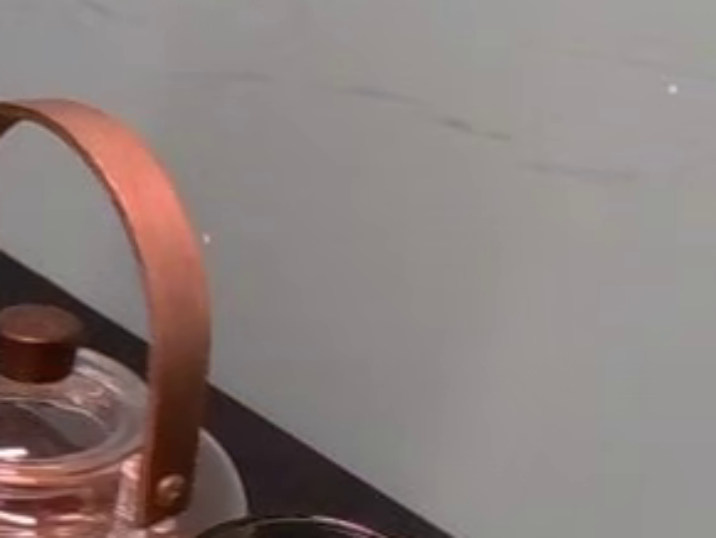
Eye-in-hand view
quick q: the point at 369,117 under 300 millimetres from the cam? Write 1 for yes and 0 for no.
0
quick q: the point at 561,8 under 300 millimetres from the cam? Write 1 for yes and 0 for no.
0
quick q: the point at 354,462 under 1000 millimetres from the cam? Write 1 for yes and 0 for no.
1
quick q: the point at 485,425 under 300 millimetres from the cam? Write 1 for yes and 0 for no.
0
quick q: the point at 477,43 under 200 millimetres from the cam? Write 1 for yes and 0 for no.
0
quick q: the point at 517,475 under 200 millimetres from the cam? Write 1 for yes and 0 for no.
0
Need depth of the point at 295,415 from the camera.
530 millimetres
